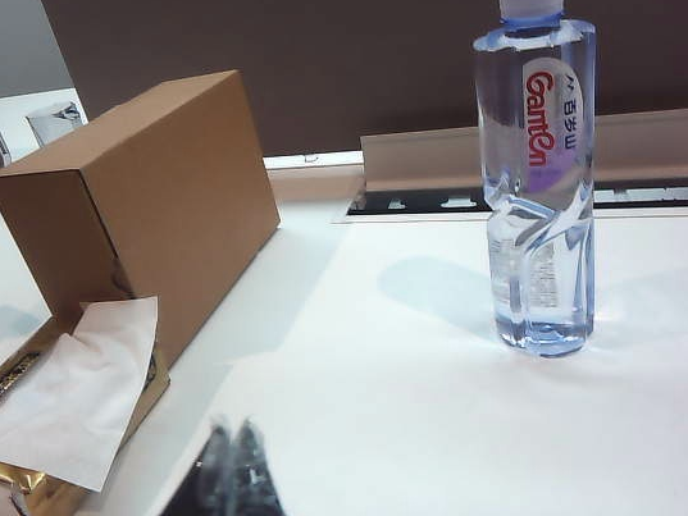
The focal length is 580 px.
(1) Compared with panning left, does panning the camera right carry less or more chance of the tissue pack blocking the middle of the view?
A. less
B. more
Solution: A.
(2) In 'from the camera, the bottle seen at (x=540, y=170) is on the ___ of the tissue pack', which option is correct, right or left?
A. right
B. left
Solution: A.
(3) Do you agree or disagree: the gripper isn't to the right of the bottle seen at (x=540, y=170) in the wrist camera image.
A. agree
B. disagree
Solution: A.
